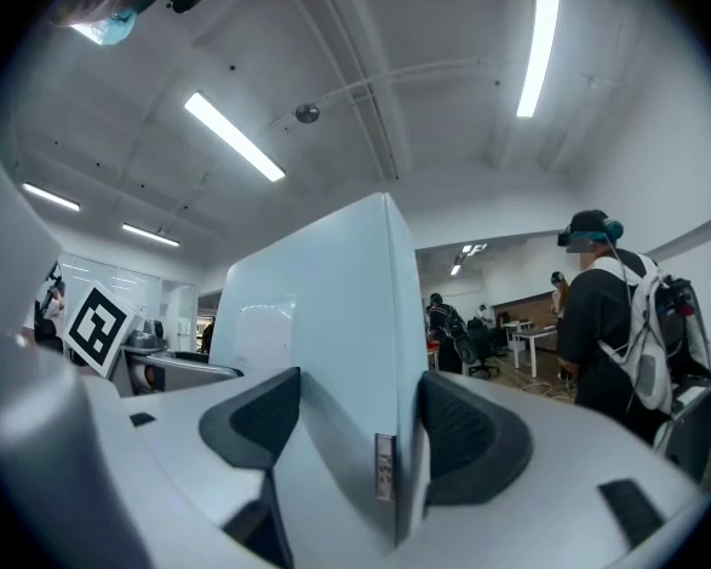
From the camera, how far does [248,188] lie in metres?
2.827

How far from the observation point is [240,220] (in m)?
3.791

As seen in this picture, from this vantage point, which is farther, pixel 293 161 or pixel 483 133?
pixel 293 161

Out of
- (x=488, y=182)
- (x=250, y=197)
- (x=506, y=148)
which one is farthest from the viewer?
(x=250, y=197)

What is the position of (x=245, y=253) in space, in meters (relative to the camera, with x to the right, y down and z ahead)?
(-2.327, -0.638, 3.509)

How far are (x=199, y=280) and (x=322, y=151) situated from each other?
4434 mm

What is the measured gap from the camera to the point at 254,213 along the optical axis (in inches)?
141.47

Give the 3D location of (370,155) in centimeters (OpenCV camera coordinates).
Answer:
(19.9, -189.4, 232.8)

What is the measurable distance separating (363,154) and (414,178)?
857 millimetres

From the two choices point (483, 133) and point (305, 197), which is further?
point (305, 197)

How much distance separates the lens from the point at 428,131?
71.90 inches

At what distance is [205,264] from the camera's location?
4.137 meters

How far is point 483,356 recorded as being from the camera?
10.106ft

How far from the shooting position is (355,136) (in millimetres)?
2019

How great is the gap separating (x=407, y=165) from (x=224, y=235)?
4399 mm

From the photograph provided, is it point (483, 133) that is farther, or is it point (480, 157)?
point (480, 157)

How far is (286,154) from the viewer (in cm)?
225.2

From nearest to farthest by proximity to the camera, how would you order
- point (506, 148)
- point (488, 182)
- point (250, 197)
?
point (506, 148) < point (488, 182) < point (250, 197)

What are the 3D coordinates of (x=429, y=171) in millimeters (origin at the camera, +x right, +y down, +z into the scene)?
(1135, -1757, 2417)

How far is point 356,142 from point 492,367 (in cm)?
459.0

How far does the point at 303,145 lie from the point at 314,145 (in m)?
0.155

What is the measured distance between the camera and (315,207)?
3024mm

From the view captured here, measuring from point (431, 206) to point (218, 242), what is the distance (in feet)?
16.053
